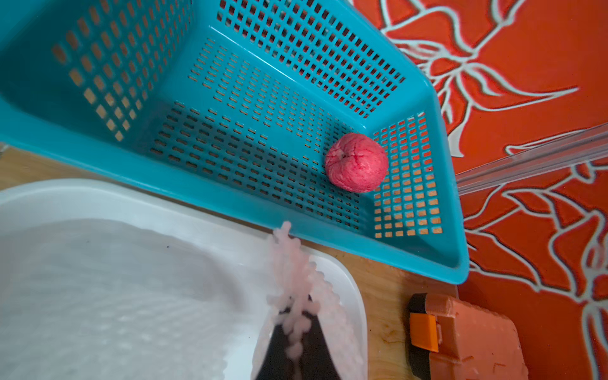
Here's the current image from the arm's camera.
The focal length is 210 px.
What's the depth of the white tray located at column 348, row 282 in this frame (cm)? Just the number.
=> 18.0
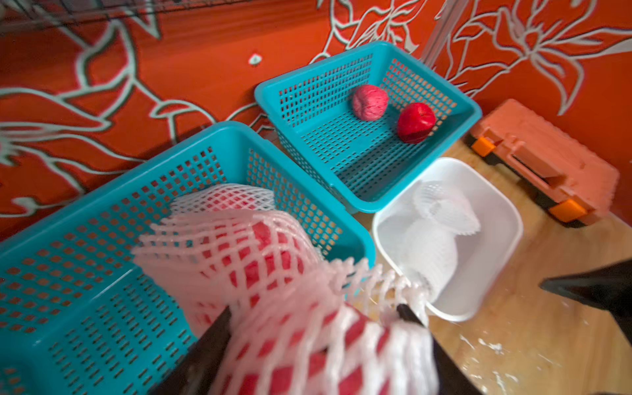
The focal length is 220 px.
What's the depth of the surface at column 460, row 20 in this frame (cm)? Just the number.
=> 60.6
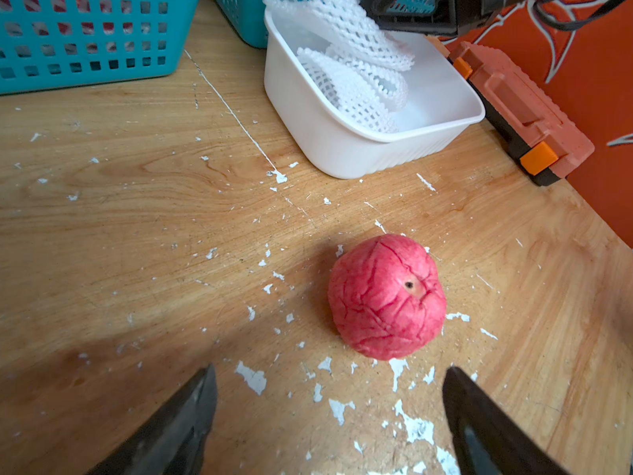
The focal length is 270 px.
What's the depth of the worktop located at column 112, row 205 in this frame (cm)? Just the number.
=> 16.7
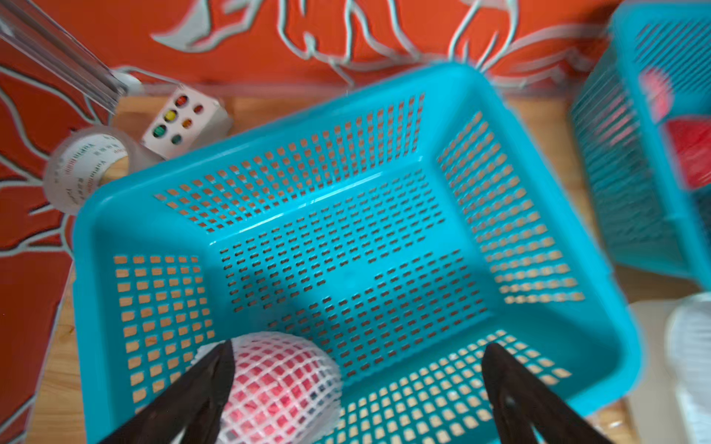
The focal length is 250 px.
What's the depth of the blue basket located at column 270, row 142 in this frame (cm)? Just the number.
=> 20.6
